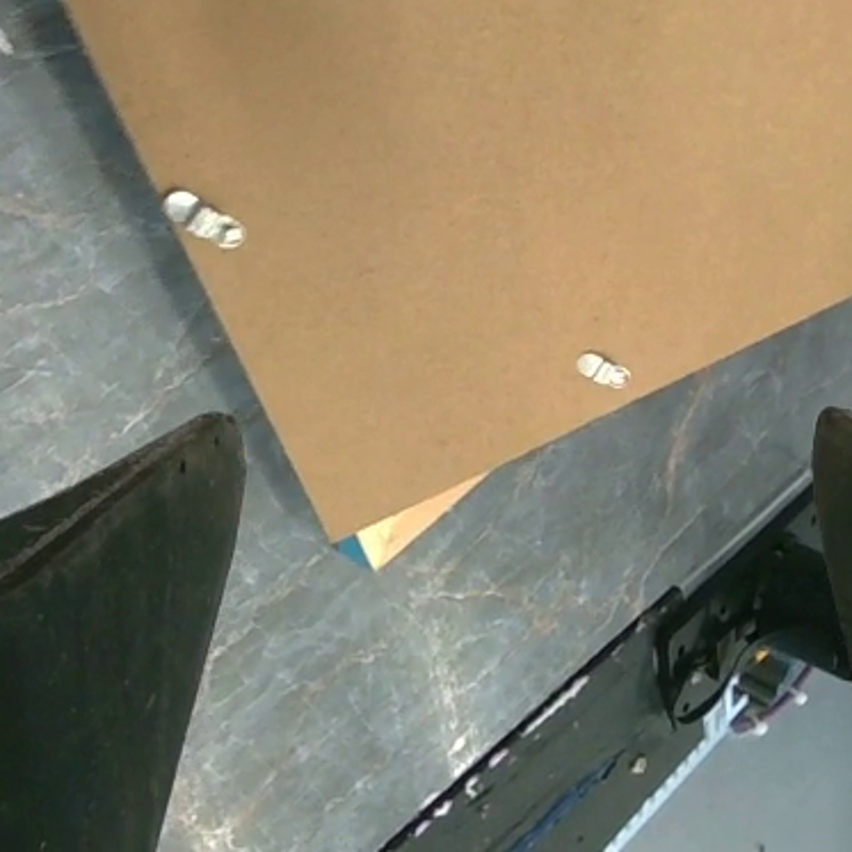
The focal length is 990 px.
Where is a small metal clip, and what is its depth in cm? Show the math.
Pixel: (188, 211)
Opposite edges: (164, 197), (243, 244)
Size in pixels = sqrt((243 - 164)**2 + (244 - 197)**2) = 92 px
Real size ~ 2.3 cm
Depth = focal length * real size / size in pixels = 990 * 2.3 / 92 = 24.8 cm
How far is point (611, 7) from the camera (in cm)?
28.2
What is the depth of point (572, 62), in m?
0.284
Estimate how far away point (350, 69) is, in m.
0.259
